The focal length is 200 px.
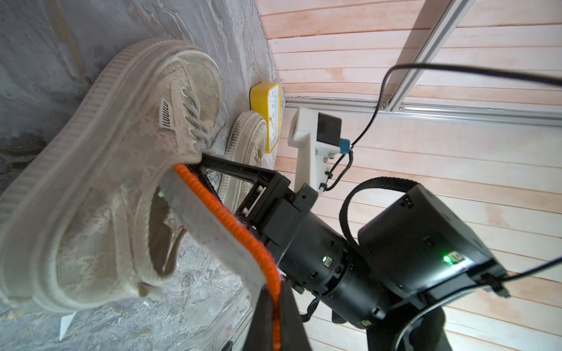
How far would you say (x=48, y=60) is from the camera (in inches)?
5.07

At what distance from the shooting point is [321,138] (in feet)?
0.57

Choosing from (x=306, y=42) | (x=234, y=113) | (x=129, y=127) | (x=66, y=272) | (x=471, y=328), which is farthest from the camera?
(x=471, y=328)

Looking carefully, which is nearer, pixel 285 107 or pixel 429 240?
pixel 429 240

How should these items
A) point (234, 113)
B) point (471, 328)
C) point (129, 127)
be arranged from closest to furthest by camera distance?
point (129, 127), point (234, 113), point (471, 328)

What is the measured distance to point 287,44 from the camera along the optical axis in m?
0.52

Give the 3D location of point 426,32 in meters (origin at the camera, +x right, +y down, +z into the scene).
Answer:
(0.330, -0.302, 0.429)

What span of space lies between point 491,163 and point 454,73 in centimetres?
31.4

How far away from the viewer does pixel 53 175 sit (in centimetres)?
11.2

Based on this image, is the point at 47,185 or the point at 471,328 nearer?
the point at 47,185

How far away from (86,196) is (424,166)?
81.8 centimetres

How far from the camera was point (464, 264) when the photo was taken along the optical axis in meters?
0.12

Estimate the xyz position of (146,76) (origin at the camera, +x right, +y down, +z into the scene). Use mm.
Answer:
(-94, -70, 143)

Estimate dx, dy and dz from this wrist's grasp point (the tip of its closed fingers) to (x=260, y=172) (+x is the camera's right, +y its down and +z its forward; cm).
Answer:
(-1.3, -5.6, 6.6)

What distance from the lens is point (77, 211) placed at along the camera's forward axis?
112 millimetres

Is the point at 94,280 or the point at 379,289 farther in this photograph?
the point at 379,289

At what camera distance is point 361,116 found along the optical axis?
0.71 metres

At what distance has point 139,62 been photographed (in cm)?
14.5

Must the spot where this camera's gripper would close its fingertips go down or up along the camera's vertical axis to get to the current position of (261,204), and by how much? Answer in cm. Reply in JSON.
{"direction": "up", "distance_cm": 3.3}

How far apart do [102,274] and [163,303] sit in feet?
0.59

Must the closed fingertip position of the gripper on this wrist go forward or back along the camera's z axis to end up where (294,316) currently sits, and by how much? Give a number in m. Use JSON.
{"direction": "back", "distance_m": 0.024}

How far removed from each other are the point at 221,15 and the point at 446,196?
773 mm

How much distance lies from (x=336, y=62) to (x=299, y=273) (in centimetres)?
56.9

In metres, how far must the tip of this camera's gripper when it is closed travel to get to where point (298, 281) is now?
0.06

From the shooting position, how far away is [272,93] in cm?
43.7

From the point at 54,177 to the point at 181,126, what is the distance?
0.08m

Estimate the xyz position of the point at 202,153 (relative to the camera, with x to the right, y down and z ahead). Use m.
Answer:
(-0.064, -0.021, 0.172)
